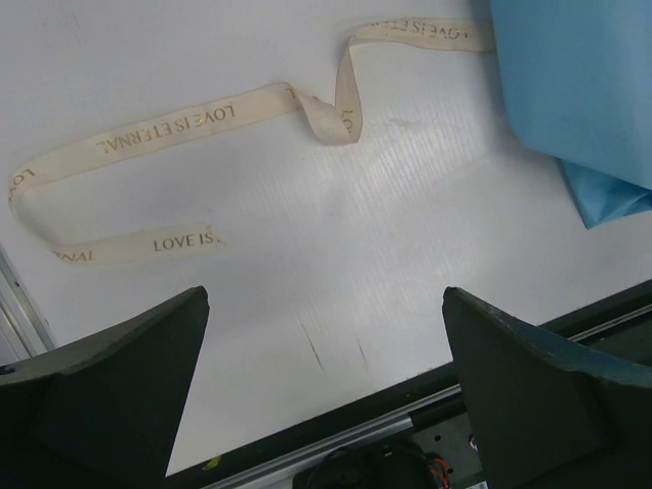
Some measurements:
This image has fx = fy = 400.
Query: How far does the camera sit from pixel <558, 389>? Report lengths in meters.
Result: It's roughly 0.077 meters from the lens.
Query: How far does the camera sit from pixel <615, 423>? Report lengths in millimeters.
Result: It's about 62 millimeters away.
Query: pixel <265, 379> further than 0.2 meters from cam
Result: Yes.
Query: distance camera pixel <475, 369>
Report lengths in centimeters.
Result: I'd estimate 12.1 centimeters.
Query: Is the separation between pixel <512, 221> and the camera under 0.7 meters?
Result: Yes.
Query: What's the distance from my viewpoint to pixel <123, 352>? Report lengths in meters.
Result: That's 0.093 meters.
